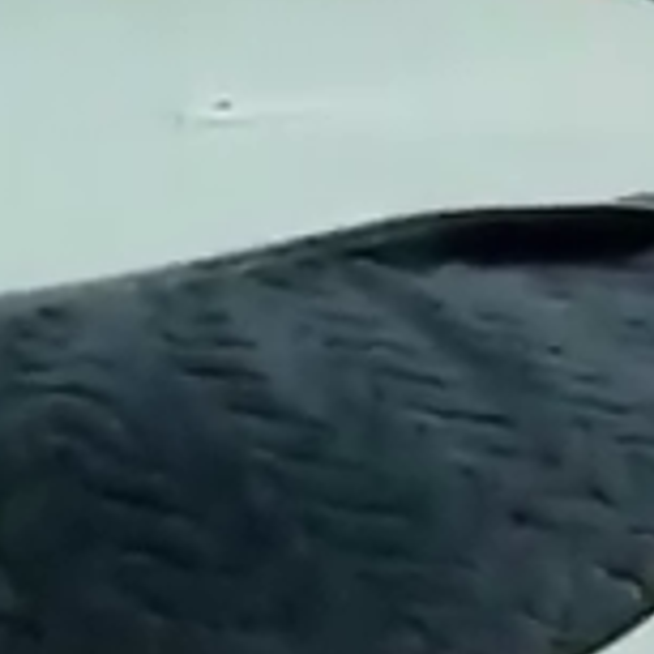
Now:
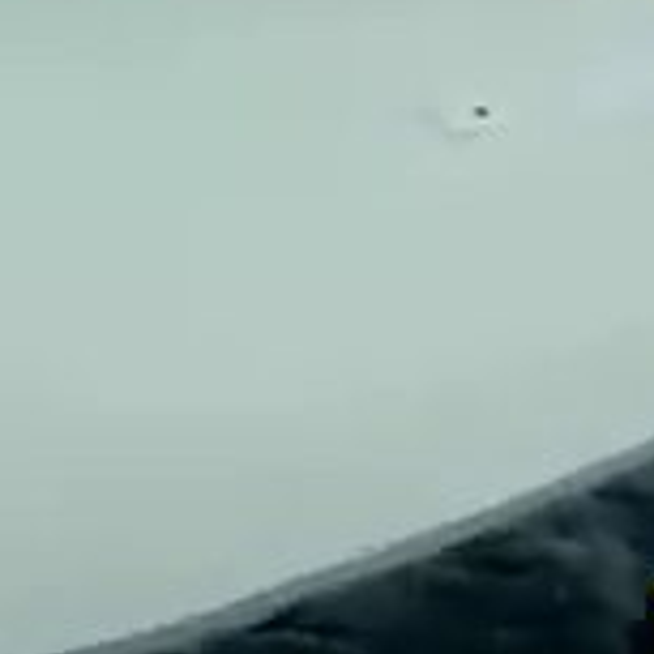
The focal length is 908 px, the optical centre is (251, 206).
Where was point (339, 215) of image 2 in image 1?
[62, 175]
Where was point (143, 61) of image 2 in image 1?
out of view
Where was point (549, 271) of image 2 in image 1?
[225, 222]
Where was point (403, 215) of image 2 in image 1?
[117, 177]
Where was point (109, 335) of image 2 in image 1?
out of view
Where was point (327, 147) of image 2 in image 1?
[75, 127]
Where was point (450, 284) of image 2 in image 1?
[133, 226]
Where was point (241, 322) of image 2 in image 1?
out of view
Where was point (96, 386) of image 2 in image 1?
out of view
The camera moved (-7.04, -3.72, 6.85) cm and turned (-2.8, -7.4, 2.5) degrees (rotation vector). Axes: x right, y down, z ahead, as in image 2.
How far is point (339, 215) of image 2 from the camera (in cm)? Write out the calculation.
Same point in image 1: (62, 175)
Lens distortion: small
Without the rotation = (62, 175) rotated by (2.8, 7.4, -2.5) degrees = (179, 137)
Disparity in x = 179 - 339 = -160 px
Pixels from centre = 179 - 251 = -72 px
Depth = (focal length × move right - pixels from centre × move ahead) / disparity = (908 × (-7.04) - (-72) × 6.85) / (-160) = (-6392.32 - (-493.2)) / (-160) = -5899.12 / (-160) = 36.9 cm
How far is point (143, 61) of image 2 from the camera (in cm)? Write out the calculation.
Same point in image 1: out of view, so can't triangulate
Depth by eye ≈ 55.2 cm
